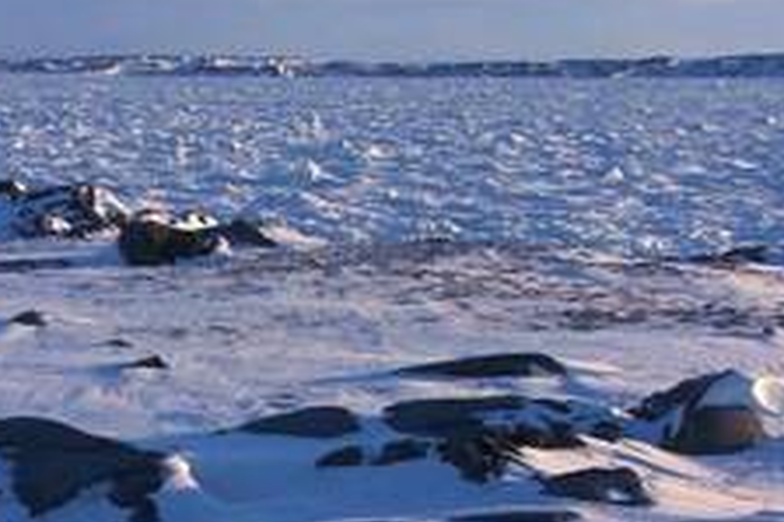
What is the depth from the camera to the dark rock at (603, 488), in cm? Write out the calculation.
Edges: (540, 480), (648, 488)
True span parallel to the image plane ≈ 34.2 cm
Apparent span = √((648 − 540)² + (488 − 480)²) = 108 px
Focal length ≈ 2400 px
Depth = focal length × true span ÷ apparent span = 2400 × 34.2 ÷ 108 = 760.0 cm
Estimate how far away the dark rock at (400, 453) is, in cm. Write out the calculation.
Edges: (372, 458), (431, 446)
True span parallel to the image plane ≈ 19.5 cm
Apparent span = √((431 − 372)² + (458 − 446)²) = 60 px
Depth = focal length × true span ÷ apparent span = 2400 × 19.5 ÷ 60 = 780.0 cm
